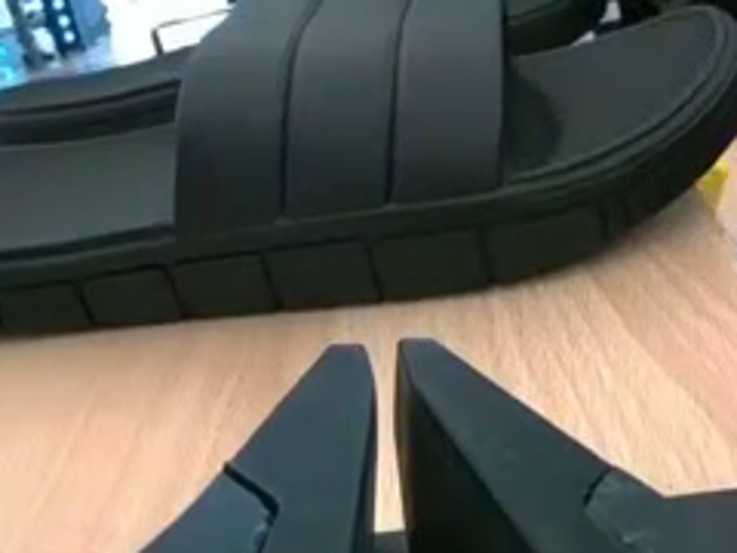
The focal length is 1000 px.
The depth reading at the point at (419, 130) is 0.204 m.
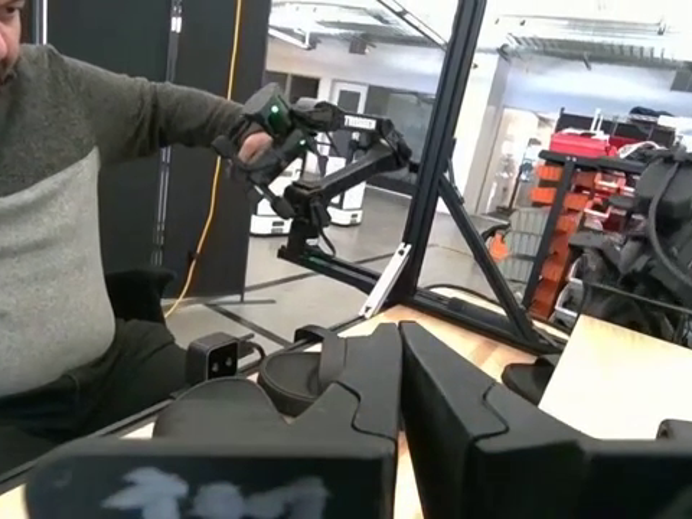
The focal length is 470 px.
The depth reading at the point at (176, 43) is 1.889 m.
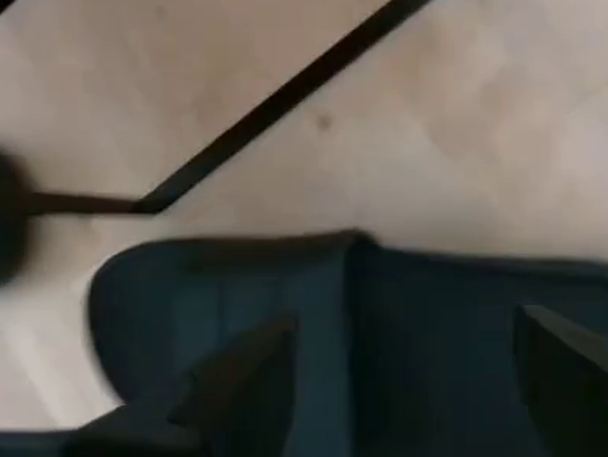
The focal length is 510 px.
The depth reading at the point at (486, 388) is 0.203 m.
